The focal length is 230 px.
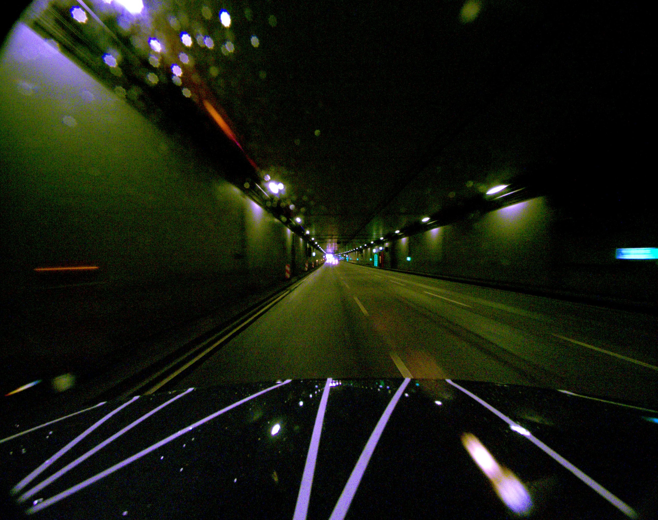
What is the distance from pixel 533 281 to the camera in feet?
33.5

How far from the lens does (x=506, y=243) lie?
11.9 meters

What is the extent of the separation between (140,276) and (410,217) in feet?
55.5

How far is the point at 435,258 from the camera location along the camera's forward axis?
19865 millimetres

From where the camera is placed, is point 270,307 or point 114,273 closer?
point 114,273

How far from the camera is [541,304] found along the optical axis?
8.44 m

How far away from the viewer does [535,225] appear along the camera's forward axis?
10.2 m

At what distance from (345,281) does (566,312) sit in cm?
1348

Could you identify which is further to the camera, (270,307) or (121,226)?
(270,307)

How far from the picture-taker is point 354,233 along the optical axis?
28.3m

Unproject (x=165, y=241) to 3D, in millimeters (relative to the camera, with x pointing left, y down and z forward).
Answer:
(3515, -445, 4919)

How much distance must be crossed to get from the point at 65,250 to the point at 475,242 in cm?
1697

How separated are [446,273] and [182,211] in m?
17.7

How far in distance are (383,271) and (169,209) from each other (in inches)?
1222

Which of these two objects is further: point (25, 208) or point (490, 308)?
point (490, 308)

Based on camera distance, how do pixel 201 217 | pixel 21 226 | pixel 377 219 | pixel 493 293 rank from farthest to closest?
pixel 377 219 → pixel 493 293 → pixel 201 217 → pixel 21 226

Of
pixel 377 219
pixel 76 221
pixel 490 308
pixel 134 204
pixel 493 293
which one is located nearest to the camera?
pixel 76 221

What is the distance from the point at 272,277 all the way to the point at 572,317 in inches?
497

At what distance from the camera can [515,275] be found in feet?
36.8

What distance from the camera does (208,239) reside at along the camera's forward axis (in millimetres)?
6650

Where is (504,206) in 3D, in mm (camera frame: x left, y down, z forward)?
(-8809, -2823, 11663)

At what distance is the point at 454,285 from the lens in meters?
14.9

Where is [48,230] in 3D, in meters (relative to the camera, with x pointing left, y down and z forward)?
(3.52, -0.40, 2.89)
